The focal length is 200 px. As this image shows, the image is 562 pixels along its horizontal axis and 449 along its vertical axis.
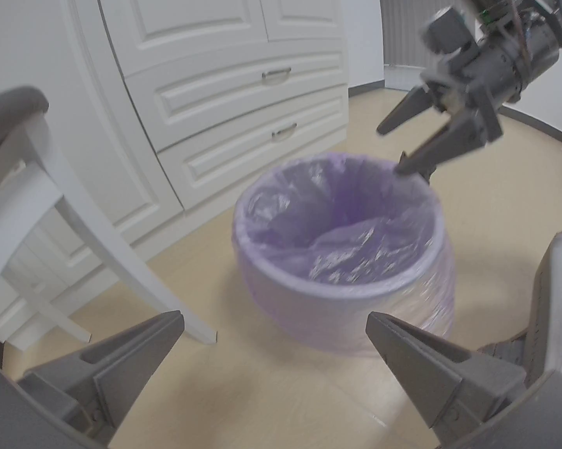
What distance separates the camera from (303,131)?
696mm

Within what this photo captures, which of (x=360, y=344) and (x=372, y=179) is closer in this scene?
(x=360, y=344)

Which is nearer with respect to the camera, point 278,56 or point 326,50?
point 278,56

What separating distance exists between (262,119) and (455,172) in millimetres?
724

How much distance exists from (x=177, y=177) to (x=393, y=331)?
54.0 cm

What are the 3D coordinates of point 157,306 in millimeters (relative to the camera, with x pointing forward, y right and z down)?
(230, -162, 110)

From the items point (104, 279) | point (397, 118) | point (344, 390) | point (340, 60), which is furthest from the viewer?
point (340, 60)

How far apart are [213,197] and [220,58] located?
385 mm

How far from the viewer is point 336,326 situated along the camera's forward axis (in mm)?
170

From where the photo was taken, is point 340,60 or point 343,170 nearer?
point 343,170

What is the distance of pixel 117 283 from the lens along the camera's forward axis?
47.6 cm

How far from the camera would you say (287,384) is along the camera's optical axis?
0.279 meters

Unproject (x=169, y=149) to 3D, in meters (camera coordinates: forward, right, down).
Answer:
(0.429, -0.269, -0.181)

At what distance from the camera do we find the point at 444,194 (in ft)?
1.743

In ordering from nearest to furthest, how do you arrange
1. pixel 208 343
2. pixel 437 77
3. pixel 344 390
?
pixel 437 77 < pixel 344 390 < pixel 208 343

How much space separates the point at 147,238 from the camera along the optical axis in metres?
0.495

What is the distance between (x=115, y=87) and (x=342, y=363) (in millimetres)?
675

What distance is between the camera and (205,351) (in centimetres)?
33.3

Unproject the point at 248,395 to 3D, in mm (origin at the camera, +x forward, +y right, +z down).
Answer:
(271, -51, 283)

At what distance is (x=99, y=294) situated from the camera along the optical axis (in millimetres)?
449

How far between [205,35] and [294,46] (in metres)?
0.285

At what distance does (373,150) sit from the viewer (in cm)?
79.4

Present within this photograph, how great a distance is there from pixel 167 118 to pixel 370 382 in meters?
0.652
